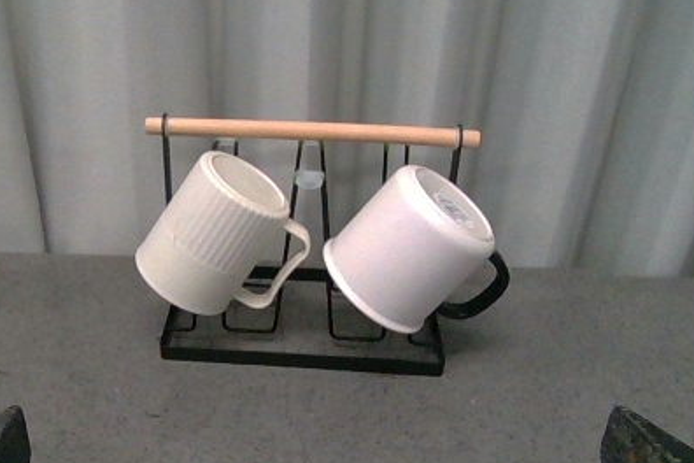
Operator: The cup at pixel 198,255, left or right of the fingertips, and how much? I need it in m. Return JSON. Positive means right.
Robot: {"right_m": -0.042}
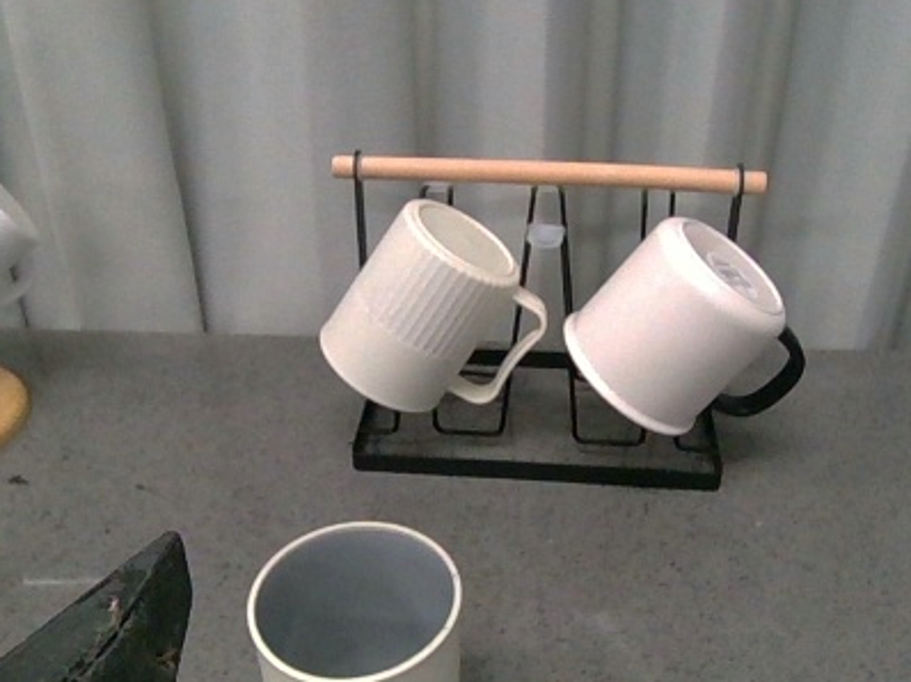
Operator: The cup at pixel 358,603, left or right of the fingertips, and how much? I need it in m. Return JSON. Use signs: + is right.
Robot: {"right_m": -0.060}
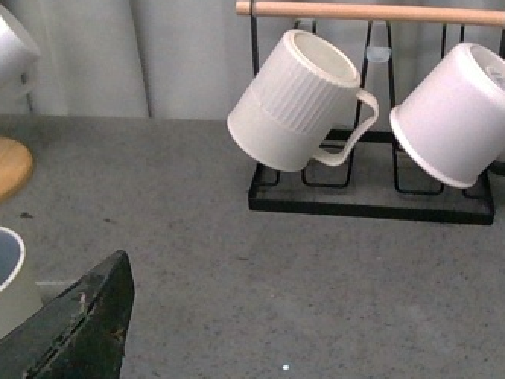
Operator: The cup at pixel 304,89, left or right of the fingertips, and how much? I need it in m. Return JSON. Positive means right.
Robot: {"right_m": -0.022}
